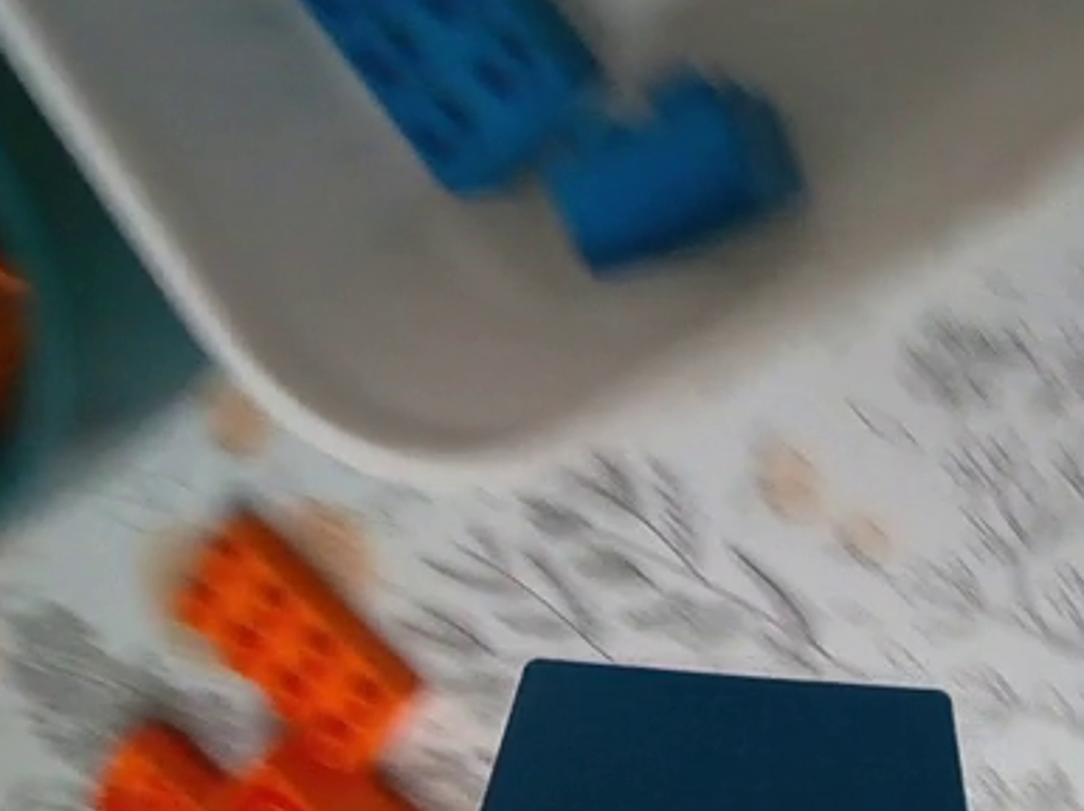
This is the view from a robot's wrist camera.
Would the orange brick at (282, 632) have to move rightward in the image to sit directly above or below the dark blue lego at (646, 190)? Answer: yes
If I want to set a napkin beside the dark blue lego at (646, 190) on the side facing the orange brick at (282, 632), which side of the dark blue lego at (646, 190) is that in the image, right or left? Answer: left
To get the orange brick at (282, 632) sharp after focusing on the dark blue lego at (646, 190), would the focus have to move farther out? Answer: yes
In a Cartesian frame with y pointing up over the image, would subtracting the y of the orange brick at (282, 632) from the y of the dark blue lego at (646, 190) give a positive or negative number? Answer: positive
